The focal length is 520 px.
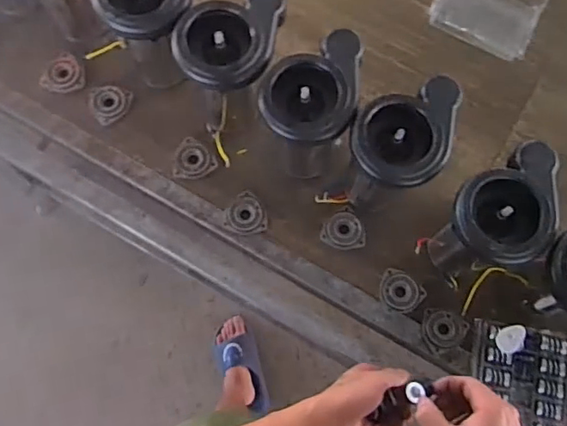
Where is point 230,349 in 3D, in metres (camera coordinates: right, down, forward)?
(-0.153, 0.397, 1.510)

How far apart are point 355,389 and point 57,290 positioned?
51.16 inches

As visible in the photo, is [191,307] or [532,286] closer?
[532,286]

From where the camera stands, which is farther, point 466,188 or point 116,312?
point 116,312

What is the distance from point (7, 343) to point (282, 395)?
2.804ft

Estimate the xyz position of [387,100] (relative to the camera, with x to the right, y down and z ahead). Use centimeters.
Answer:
(13.0, -14.1, 66.2)

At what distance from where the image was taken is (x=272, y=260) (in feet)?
2.596

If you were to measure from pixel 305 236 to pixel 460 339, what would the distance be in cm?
28.2

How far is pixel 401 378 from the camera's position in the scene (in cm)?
60.5

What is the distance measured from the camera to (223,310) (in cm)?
161.1

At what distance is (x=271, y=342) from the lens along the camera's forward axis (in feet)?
5.210

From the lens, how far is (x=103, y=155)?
854mm

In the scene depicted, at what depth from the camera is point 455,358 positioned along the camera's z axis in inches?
29.86

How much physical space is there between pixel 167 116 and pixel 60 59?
0.196m

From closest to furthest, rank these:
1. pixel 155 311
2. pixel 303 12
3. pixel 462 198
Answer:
pixel 462 198, pixel 303 12, pixel 155 311

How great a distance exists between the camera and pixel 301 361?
157.6cm

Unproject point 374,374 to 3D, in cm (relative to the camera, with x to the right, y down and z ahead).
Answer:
(10.4, 18.6, 58.9)

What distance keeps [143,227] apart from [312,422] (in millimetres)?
415

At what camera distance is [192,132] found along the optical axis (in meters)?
0.869

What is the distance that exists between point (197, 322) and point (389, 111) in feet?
3.615

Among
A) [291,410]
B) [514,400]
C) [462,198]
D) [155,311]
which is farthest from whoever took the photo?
[155,311]

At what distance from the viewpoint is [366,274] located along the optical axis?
2.618 feet
